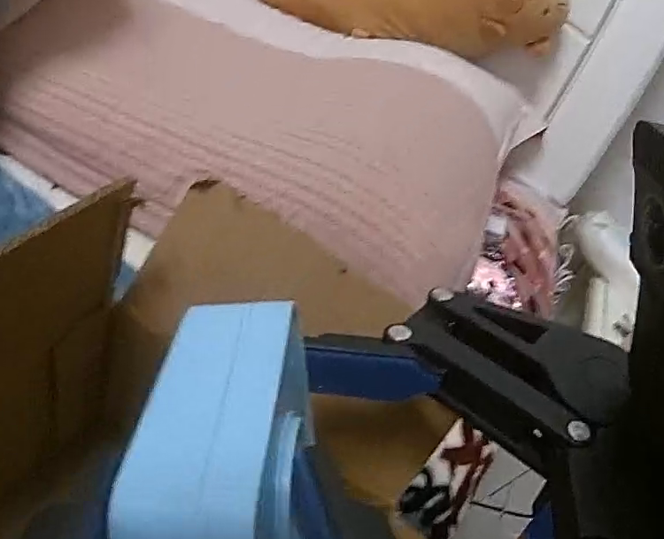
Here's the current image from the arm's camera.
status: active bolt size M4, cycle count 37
> Estimate depth: the spot seen at (256, 137).
The spot seen at (256, 137) sits 0.421 m from the camera.
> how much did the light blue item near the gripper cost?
i can't tell its price from a photo.
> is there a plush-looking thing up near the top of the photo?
yes, there is
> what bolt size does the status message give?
M4
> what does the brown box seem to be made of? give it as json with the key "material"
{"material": "cardboard"}
